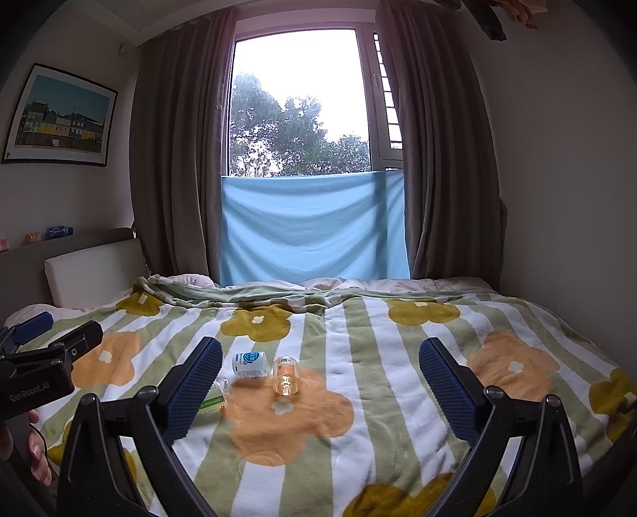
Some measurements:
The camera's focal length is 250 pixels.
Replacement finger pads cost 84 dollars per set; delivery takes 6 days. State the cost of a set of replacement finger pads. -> 84 dollars per set
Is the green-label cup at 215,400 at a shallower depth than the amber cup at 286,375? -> Yes.
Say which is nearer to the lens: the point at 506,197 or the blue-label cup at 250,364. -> The blue-label cup at 250,364.
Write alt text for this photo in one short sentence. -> Black gripper jaws reach over a bed with a striped, flowered cover, where a few small containers lie below a curtained window.
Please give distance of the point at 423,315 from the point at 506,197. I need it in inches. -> 30.5 inches.
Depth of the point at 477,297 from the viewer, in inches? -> 31.0 inches.
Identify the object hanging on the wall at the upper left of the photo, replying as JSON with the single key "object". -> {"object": "framed picture"}
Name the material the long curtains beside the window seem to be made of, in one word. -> Fabric
